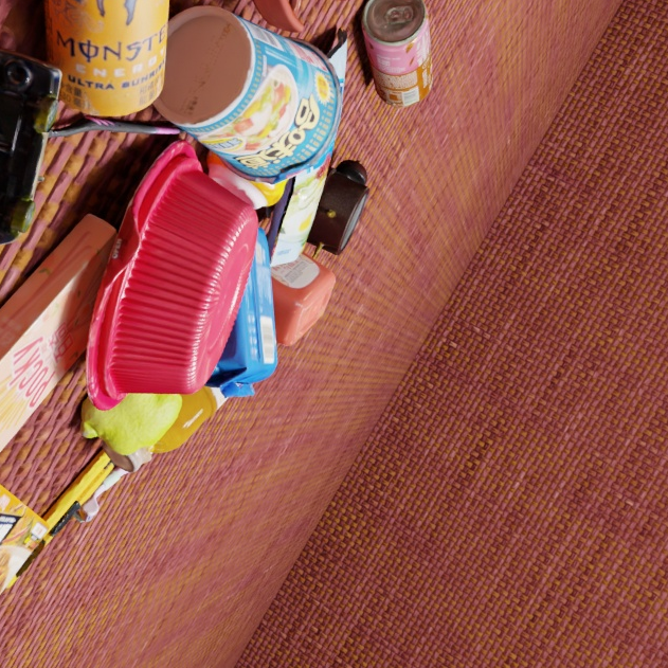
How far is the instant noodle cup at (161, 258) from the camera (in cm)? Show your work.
Endpoints: (187, 141), (98, 408)
True span: about 19.1 cm
Apparent span = sqrt((187 - 98)^2 + (408 - 141)^2) = 281 px
Focal length: about 970 px
Distance = focal length * true span / apparent span = 970 * 19.1 / 281 = 65.9 cm
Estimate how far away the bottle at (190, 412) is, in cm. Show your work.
Endpoints: (106, 451), (275, 334)
True span: about 17.9 cm
Apparent span = sqrt((275 - 106)^2 + (451 - 334)^2) = 206 px
Distance = focal length * true span / apparent span = 970 * 17.9 / 206 = 84.3 cm
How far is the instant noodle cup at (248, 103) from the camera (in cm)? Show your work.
Endpoints: (166, 56), (339, 127)
True span: about 11.5 cm
Apparent span = sqrt((339 - 166)^2 + (127 - 56)^2) = 187 px
Distance = focal length * true span / apparent span = 970 * 11.5 / 187 = 59.7 cm
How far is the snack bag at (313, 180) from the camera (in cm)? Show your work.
Endpoints: (346, 34), (277, 266)
True span: about 20.7 cm
Apparent span = sqrt((346 - 277)^2 + (266 - 34)^2) = 242 px
Distance = focal length * true span / apparent span = 970 * 20.7 / 242 = 83.0 cm
